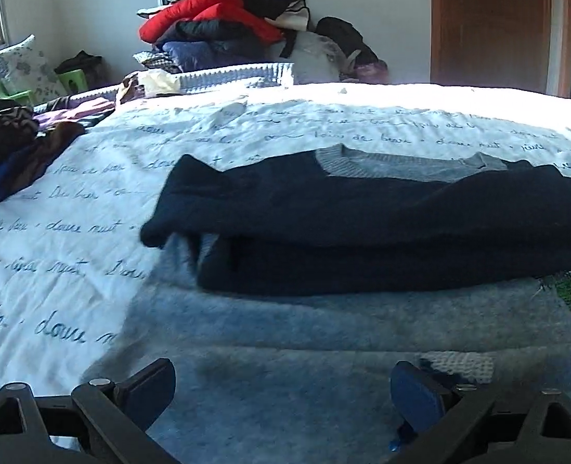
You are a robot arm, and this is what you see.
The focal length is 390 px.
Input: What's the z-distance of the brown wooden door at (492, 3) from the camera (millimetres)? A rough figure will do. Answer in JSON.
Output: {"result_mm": 1990}
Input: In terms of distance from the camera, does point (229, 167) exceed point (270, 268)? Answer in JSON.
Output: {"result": true}
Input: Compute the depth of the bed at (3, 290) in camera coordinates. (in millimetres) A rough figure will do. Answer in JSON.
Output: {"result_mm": 261}
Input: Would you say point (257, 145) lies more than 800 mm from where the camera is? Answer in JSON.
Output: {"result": false}
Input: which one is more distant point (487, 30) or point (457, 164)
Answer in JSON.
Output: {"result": "point (487, 30)"}
